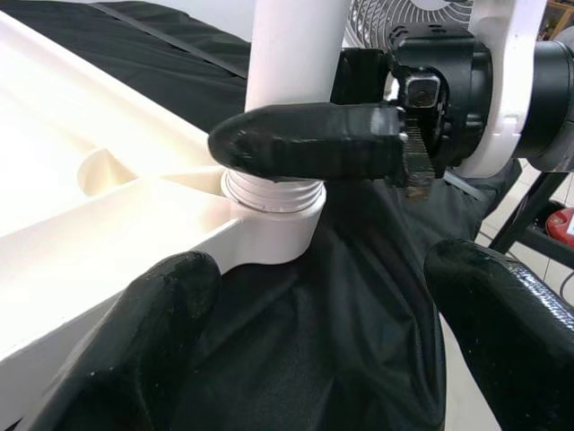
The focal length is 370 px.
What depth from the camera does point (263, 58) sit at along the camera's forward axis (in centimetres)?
12.8

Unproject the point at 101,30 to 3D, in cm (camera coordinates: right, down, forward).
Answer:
(-19.9, -19.7, 38.1)

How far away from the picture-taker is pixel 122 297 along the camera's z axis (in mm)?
77

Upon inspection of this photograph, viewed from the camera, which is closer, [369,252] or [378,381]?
[378,381]

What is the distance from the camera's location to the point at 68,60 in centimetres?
22.1

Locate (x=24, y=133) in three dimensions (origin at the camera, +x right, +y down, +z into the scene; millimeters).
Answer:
(-153, -48, 207)

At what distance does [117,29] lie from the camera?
1.284 feet

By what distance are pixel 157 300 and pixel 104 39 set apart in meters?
0.39

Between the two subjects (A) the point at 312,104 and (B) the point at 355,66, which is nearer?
(A) the point at 312,104

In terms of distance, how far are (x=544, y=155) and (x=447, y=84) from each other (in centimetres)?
5.0

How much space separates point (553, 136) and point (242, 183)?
11.6 cm

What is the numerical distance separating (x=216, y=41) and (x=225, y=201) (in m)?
0.33

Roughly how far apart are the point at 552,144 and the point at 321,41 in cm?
8.9

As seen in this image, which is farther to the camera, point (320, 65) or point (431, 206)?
point (431, 206)

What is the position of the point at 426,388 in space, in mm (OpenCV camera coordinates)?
(58, 73, 155)

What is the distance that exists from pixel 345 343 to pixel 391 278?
2.01 inches

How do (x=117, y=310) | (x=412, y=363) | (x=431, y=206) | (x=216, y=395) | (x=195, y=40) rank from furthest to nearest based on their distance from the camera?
(x=195, y=40), (x=431, y=206), (x=412, y=363), (x=216, y=395), (x=117, y=310)

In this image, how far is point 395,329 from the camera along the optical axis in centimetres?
17.1

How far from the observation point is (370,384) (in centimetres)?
14.7

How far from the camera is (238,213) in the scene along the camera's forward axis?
0.508ft

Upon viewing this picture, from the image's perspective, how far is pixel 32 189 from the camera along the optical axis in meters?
0.17

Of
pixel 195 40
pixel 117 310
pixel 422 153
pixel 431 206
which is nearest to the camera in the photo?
pixel 117 310

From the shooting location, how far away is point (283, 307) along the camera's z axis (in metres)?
0.17
